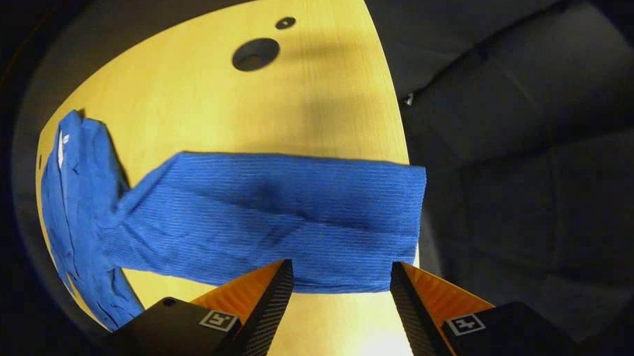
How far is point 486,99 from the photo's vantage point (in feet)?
1.143

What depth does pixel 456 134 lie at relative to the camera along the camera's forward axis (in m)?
0.473

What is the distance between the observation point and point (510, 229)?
1.093 ft

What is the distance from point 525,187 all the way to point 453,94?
0.299 meters

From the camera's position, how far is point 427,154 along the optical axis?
56.0 centimetres

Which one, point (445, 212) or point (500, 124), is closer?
point (500, 124)

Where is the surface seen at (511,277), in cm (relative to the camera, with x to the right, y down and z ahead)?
(42.2, 25.2, 29.8)

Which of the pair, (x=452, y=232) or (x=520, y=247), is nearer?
(x=520, y=247)

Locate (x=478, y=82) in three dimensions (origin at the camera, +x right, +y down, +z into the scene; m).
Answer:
(0.342, -0.240, 0.344)

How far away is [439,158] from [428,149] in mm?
42

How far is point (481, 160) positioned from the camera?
0.426m

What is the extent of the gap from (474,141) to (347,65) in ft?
1.452

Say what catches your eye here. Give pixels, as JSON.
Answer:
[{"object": "blue sleeve", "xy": [265, 216]}, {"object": "table", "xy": [224, 105]}]

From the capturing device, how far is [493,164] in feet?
1.301

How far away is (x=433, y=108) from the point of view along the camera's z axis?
50.3 centimetres

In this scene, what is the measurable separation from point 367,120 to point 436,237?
0.519 meters

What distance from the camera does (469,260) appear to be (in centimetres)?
43.0
